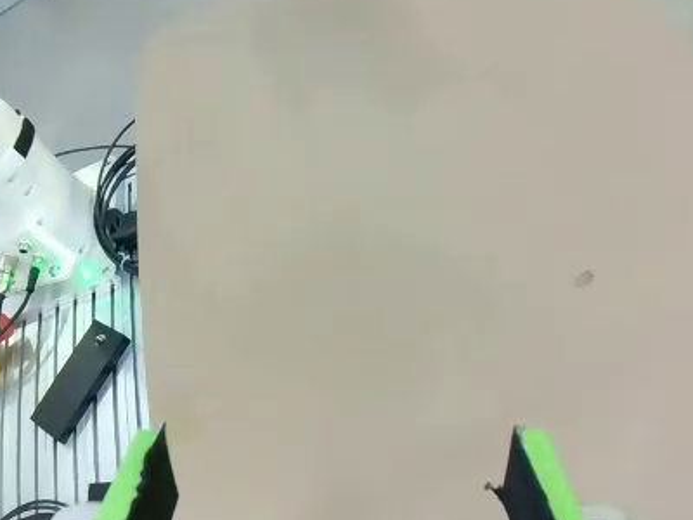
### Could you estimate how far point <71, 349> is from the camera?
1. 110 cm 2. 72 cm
2

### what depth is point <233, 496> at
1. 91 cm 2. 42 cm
2

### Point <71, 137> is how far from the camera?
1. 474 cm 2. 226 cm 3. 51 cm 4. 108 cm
2

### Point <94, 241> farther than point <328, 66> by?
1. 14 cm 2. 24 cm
1

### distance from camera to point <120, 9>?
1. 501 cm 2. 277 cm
2

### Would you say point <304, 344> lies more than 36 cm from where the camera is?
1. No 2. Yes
2

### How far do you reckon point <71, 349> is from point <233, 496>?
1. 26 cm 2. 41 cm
2

